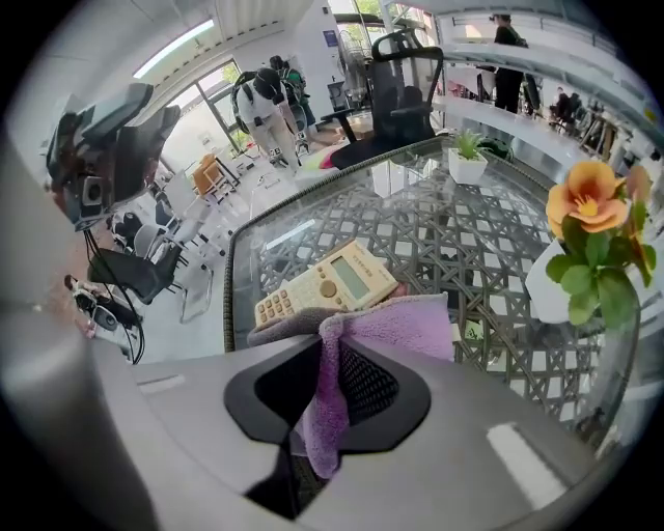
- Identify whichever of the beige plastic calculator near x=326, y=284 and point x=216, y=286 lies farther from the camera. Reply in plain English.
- In this photo, of the beige plastic calculator near x=326, y=284 and point x=216, y=286, the more distant one is point x=216, y=286.
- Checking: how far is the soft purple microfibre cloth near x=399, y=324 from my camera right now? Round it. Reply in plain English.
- The soft purple microfibre cloth near x=399, y=324 has a depth from the camera of 4 in.
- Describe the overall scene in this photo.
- A gripper holds a cloth over a glass-topped table with a woven lattice pattern, where a beige calculator and potted plants also sit. Behind the table are office chairs, robotic equipment and a person standing in a bright, busy indoor workspace.
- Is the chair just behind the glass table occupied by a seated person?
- No, it's empty.
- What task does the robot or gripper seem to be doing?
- Wiping a calculator with a cloth
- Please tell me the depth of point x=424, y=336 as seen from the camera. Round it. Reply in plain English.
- Point x=424, y=336 appears at a camera distance of 4 in.
